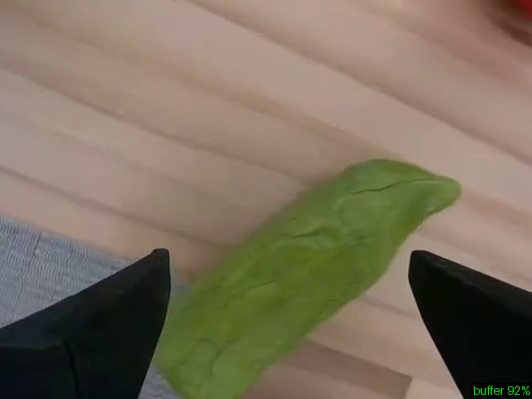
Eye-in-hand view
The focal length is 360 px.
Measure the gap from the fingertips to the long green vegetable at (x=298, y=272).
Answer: 3.5 cm
